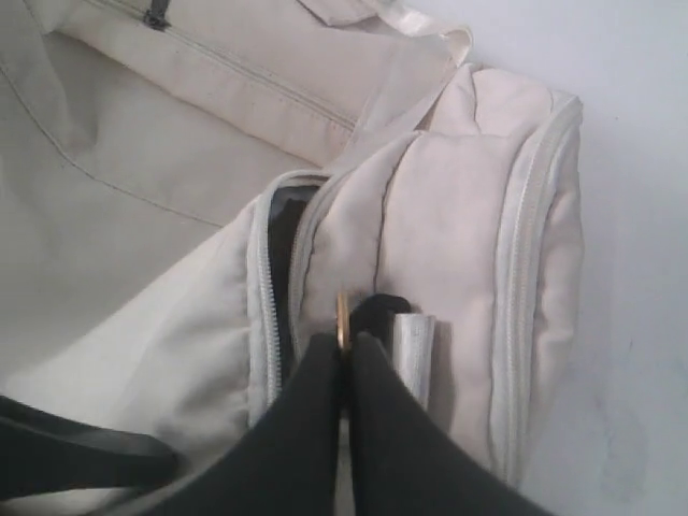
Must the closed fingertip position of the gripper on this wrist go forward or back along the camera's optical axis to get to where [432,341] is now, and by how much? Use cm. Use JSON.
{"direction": "forward", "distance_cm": 6.6}

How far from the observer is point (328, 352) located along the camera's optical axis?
10.5 centimetres

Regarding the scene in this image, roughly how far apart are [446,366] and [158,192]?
203 millimetres

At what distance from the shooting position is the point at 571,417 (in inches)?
12.58

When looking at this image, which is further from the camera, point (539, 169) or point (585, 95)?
point (585, 95)

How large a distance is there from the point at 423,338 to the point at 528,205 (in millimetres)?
58

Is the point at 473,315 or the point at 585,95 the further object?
the point at 585,95

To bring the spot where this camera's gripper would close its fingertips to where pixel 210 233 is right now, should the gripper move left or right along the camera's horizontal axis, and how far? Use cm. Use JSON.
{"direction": "left", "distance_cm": 7.6}

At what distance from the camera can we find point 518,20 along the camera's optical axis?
417mm

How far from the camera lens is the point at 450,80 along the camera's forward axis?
30.4 centimetres

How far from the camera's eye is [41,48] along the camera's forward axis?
0.311 m

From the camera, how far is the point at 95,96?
1.049 feet

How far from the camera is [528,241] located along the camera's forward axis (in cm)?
17.9

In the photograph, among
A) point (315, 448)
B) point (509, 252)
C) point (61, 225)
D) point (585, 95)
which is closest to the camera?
point (315, 448)

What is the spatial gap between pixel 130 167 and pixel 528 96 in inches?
8.69

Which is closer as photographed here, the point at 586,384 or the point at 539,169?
the point at 539,169

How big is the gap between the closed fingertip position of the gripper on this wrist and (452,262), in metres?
0.083

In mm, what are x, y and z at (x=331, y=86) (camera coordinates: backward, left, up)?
(-333, 7, 94)

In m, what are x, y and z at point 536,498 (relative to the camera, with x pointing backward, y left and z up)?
(-0.302, -0.109, -0.148)

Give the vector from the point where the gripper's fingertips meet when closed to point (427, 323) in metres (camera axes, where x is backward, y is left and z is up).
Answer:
(-0.065, -0.030, 0.001)

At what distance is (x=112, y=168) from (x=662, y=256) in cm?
36.1

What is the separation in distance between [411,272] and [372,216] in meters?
0.028

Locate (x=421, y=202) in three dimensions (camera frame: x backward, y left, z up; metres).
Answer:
(-0.206, -0.031, 0.013)

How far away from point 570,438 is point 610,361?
0.056 m

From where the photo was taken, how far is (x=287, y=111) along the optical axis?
33.0 centimetres

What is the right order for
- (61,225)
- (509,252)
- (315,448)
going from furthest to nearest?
(61,225) → (509,252) → (315,448)

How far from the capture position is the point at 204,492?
62 millimetres
